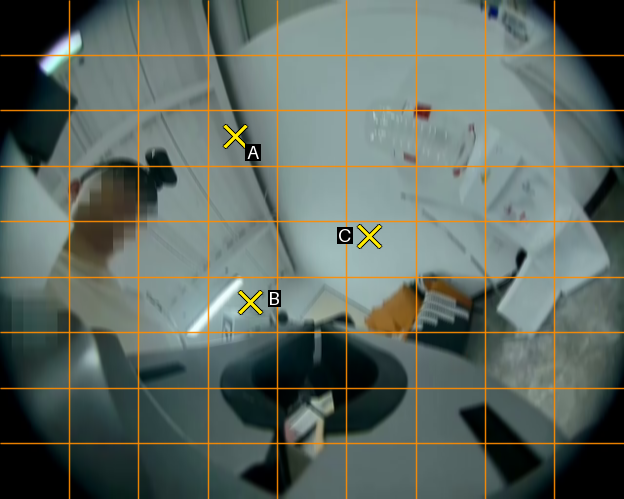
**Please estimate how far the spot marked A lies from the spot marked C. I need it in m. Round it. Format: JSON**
{"answer_m": 1.7}

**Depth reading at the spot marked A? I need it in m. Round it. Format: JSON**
{"answer_m": 1.2}

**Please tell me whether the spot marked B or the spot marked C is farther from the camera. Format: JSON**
{"answer": "spot marked B"}

